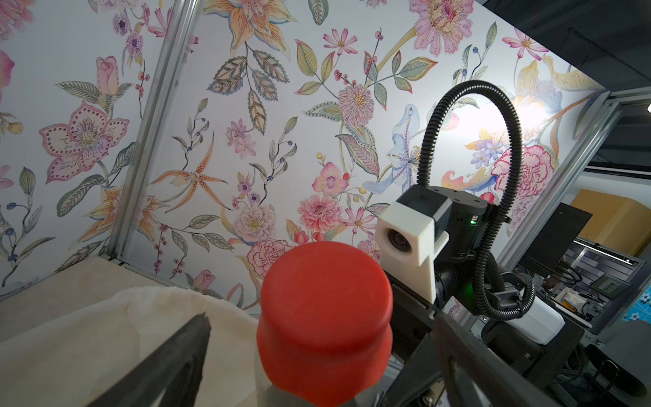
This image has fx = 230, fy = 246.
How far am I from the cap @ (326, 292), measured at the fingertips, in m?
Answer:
About 0.013 metres from the cap @ (326, 292).
